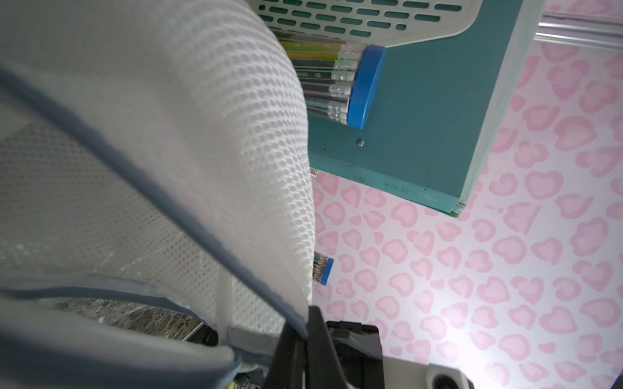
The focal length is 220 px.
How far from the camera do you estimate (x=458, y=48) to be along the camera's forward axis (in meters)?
0.225

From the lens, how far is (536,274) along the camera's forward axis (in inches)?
21.61

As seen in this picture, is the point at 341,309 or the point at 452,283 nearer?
the point at 452,283

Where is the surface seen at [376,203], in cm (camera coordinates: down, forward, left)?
(2.5, 65.0, -21.5)

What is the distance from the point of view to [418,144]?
0.761 feet

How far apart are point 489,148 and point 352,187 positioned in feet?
1.463

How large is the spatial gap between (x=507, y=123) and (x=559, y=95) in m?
0.102

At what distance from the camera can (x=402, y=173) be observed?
23.5 centimetres

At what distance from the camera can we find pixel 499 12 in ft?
0.711

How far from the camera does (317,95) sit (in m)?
0.199

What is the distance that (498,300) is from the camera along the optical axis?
0.582 meters

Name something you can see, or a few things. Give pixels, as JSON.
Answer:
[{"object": "bulging mesh", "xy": [168, 135]}]

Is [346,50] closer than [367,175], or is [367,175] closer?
[346,50]

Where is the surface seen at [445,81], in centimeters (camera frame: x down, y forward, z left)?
(-11.1, 22.7, -14.9)

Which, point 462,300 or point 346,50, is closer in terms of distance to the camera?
point 346,50

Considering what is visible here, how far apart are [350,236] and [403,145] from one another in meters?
0.485

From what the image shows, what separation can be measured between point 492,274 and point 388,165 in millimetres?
580

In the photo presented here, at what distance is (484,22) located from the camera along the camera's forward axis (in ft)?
0.720
